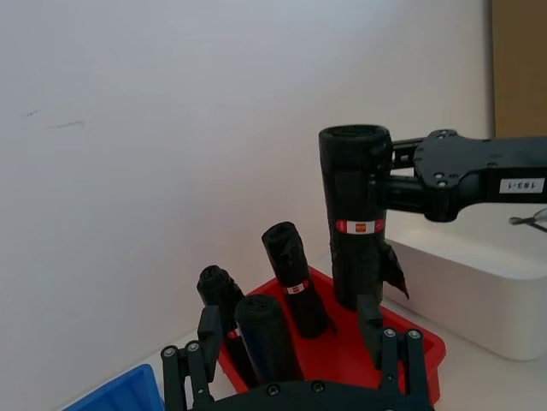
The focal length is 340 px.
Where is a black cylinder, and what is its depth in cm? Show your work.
Location: (262, 325)
Endpoints: (247, 347), (289, 333)
Apparent size = √((289 - 247)² + (347 - 333)²) = 44 px
Real size ≈ 3.8 cm
Distance from the camera = focal length × real size / apparent size = 340 × 3.8 / 44 = 29.4 cm
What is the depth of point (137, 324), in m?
0.500
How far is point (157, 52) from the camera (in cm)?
45.0
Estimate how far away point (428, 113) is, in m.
0.721
